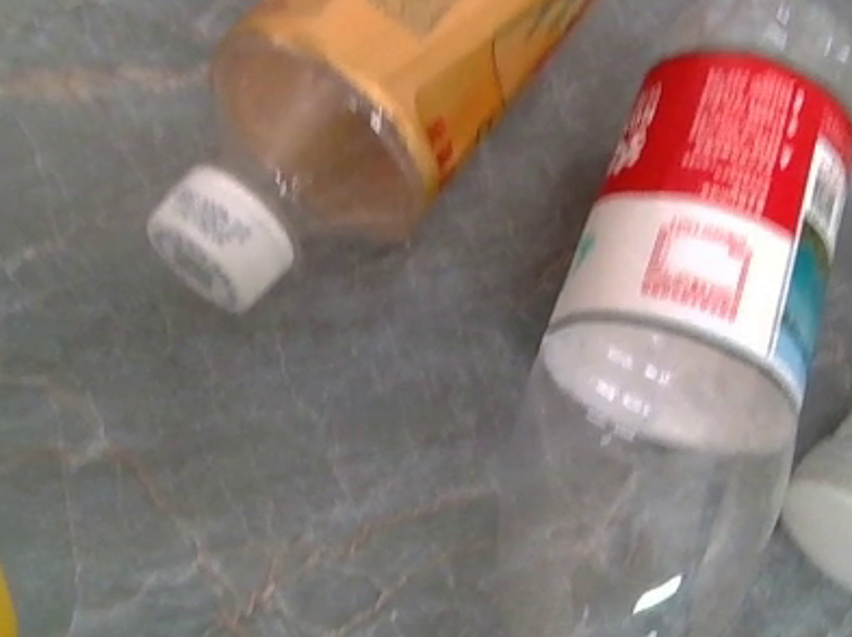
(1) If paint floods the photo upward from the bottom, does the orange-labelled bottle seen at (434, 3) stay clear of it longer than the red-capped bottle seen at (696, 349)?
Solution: yes
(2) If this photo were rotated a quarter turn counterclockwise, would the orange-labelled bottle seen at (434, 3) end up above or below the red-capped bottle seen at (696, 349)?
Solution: below
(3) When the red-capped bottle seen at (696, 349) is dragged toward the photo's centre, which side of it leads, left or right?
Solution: left
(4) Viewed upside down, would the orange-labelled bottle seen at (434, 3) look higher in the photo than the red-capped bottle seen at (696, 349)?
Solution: no
